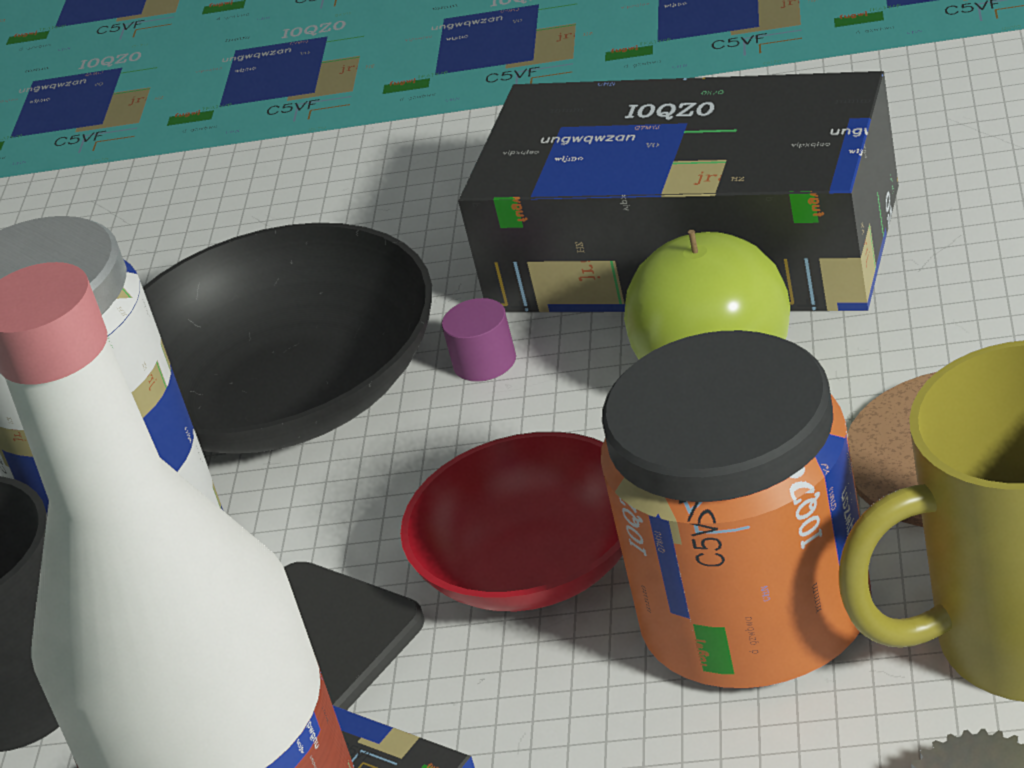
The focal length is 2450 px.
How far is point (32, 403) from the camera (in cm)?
63.6
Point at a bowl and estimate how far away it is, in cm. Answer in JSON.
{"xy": [289, 330], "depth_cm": 112.3}
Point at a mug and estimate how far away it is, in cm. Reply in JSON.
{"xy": [959, 522], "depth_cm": 82.0}
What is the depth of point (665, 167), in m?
1.06
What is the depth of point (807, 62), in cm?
122.3
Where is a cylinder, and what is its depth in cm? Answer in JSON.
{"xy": [479, 339], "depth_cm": 105.6}
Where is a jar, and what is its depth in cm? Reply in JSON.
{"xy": [732, 506], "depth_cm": 83.5}
